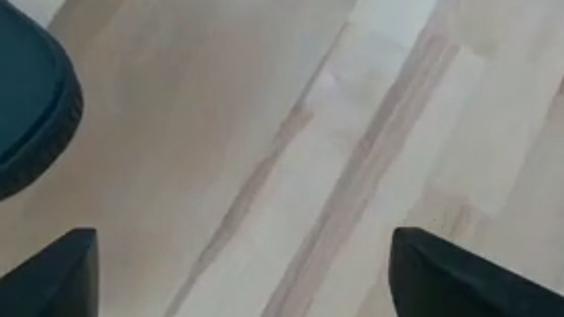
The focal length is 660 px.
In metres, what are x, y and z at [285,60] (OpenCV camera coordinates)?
(0.000, -0.066, 0.445)

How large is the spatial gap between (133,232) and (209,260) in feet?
0.16

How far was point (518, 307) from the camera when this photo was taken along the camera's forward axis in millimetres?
80

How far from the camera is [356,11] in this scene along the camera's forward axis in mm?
464

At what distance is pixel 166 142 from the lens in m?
0.41

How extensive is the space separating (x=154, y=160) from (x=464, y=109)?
0.20m

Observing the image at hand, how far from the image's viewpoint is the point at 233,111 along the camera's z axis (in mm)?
427

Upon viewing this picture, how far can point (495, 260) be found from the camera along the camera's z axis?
412 mm

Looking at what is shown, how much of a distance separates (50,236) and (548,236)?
0.30m

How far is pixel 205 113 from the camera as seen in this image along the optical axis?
0.42m

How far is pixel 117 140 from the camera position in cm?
41.1

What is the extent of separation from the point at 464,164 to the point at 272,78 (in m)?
0.13

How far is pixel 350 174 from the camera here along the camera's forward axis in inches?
16.56

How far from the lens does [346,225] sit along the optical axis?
40.8cm

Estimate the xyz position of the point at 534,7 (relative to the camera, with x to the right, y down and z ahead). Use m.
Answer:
(0.171, -0.105, 0.481)

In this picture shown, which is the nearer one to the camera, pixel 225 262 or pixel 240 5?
pixel 225 262

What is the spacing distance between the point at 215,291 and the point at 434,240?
0.970 ft

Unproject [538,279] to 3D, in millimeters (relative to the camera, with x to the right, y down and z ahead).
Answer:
(146, 70, 411)

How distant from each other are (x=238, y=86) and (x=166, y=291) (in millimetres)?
140

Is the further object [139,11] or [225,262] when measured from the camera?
[139,11]
